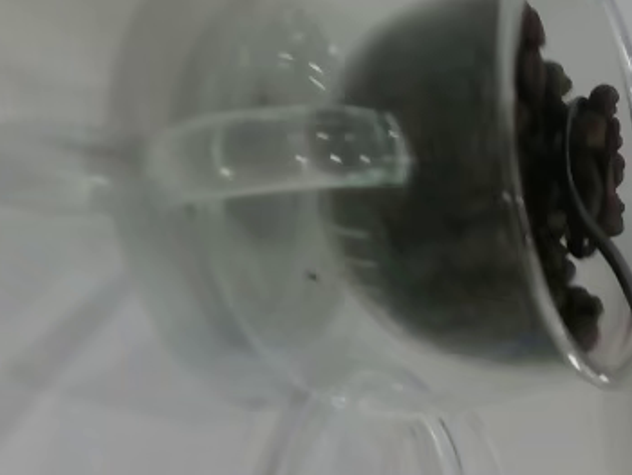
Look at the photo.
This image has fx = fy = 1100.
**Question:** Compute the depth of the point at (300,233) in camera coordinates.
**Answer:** 0.268 m.

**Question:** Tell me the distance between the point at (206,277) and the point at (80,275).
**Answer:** 0.036 m.

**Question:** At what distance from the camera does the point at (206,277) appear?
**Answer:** 0.243 m.

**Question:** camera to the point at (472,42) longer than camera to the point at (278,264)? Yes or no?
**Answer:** No.

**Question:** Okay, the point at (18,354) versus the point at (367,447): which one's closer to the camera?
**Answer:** The point at (18,354).

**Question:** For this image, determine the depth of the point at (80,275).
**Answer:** 0.214 m.

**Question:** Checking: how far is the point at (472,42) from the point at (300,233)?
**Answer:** 0.084 m.

